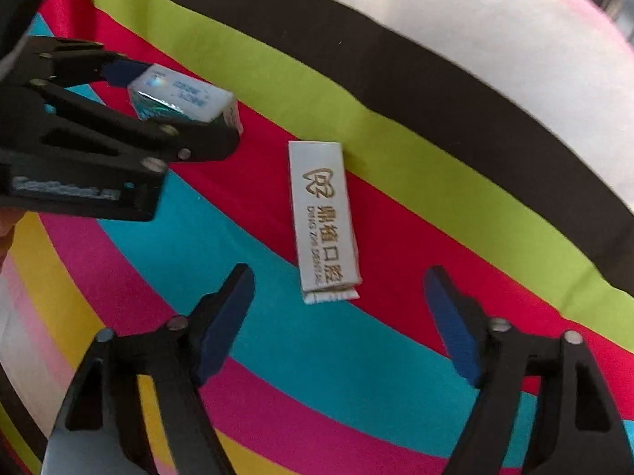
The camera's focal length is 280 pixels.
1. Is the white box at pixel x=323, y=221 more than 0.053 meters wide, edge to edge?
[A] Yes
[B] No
[B] No
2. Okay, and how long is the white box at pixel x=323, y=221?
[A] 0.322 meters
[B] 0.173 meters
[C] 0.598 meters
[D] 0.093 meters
[D] 0.093 meters
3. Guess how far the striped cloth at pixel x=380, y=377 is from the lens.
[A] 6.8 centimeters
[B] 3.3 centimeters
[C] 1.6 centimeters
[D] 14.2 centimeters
[D] 14.2 centimeters
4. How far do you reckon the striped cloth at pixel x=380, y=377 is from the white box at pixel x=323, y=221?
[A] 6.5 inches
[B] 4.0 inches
[B] 4.0 inches
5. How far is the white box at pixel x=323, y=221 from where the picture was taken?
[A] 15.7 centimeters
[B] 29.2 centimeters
[A] 15.7 centimeters
